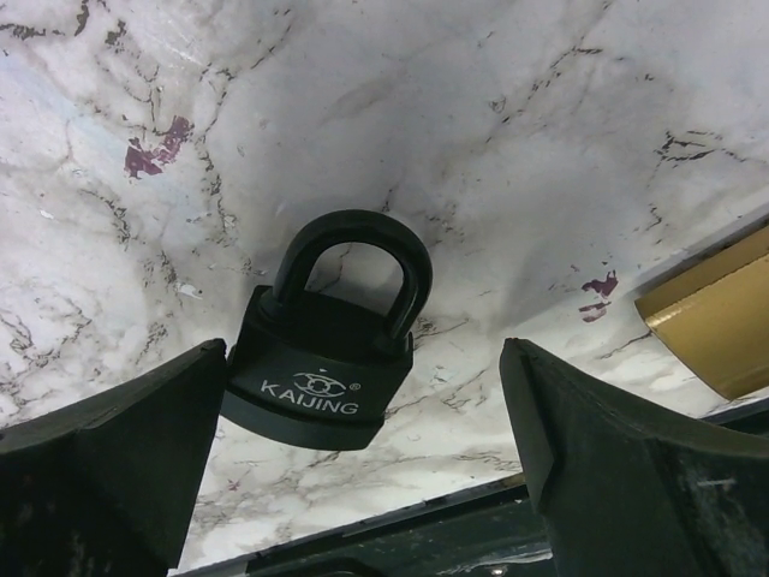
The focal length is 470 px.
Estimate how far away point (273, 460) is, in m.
0.24
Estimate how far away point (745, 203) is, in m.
0.12
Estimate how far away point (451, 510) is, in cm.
28.3
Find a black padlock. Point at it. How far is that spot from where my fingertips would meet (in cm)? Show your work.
Where the fingertips would meet: pixel (369, 353), depth ≈ 14.9 cm
Black padlock: pixel (319, 363), depth ≈ 13.7 cm
Forward = object depth - fingertip depth = 13.7 - 14.9 = -1.2 cm
Right of the fingertips ≈ -1.4 cm
Down from the fingertips ≈ 0.1 cm
Total distance = √(forward² + right² + down²) = √((-1.2)² + (-1.4)² + 0.1²) = 1.8 cm
